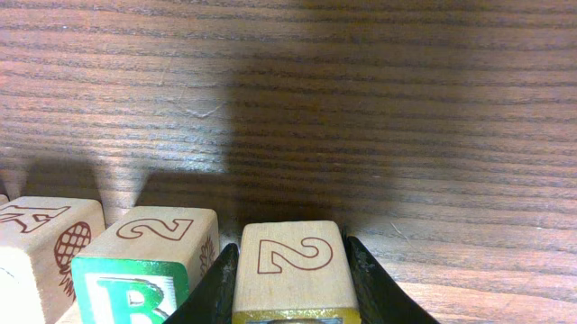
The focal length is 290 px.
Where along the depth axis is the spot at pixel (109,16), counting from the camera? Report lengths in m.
0.084 m
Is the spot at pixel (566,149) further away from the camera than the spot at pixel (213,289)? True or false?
true
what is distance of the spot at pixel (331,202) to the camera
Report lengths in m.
0.099 m
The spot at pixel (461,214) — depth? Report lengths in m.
0.098 m
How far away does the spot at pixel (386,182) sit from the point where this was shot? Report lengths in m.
0.096 m
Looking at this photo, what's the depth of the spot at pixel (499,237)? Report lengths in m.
0.100 m
